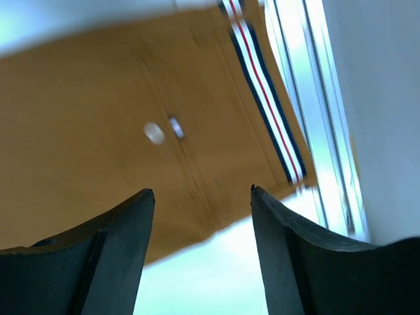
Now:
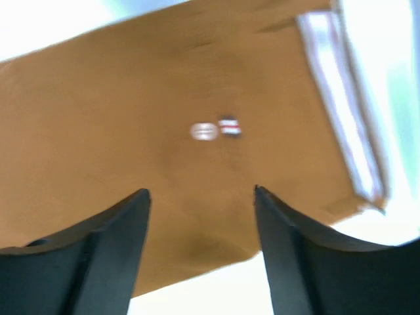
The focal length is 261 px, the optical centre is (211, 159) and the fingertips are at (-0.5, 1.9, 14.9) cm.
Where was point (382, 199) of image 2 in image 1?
[311, 180]
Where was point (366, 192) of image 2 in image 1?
[298, 176]
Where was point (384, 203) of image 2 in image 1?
[312, 182]
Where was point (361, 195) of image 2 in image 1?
[295, 178]
